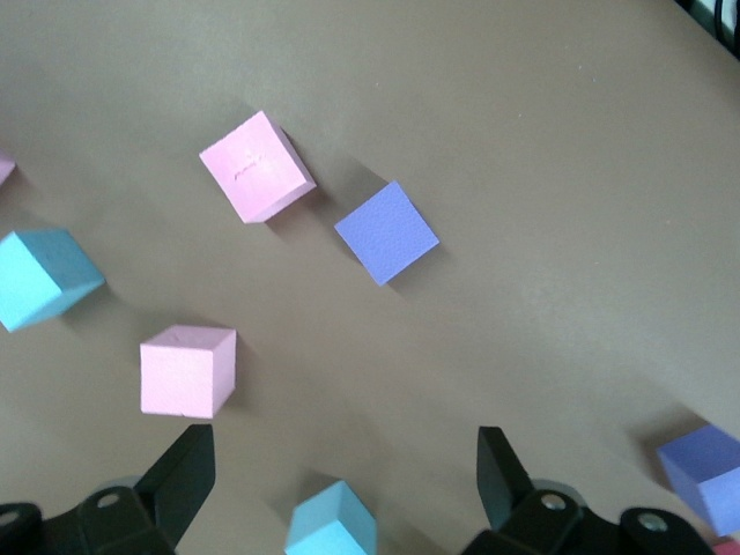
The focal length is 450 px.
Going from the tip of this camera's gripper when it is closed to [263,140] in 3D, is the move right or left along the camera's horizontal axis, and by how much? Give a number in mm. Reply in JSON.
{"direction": "left", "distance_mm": 75}

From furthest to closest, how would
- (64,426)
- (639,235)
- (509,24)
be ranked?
1. (64,426)
2. (639,235)
3. (509,24)

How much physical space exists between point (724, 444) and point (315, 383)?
0.389 m

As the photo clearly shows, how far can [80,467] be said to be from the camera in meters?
0.456

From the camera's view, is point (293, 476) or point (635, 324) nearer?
point (635, 324)

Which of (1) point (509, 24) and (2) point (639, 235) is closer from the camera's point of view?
(1) point (509, 24)

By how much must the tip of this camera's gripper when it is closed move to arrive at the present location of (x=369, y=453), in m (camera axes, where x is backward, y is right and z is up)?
(-0.287, 0.006, -0.111)

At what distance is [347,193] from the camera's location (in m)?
0.408

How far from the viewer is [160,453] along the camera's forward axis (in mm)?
453

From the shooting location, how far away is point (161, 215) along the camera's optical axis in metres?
0.412

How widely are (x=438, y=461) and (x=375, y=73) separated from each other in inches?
14.78

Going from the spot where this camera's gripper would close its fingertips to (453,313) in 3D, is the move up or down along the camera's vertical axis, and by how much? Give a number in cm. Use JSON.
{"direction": "up", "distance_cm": 3.2}

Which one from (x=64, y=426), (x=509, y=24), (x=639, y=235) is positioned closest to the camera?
(x=509, y=24)

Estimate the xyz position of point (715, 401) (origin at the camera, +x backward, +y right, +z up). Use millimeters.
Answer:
(-440, 338, -118)

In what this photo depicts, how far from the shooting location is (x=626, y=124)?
396 mm

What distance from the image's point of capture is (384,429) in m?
0.447

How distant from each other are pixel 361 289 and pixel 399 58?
0.207m

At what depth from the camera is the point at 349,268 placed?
0.419 metres

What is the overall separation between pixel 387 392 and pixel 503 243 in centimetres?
18.1

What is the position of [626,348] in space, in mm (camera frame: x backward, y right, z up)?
(-431, 244, -64)

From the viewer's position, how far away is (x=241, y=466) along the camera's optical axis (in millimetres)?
455

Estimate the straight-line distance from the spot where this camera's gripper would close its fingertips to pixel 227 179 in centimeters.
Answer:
25.5

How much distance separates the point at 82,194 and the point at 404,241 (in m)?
0.301

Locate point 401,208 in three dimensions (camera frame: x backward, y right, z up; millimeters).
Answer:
(-350, 22, 57)

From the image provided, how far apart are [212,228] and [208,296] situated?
0.065 metres

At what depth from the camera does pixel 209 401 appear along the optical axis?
376 millimetres

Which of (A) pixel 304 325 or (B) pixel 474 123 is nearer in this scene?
(B) pixel 474 123
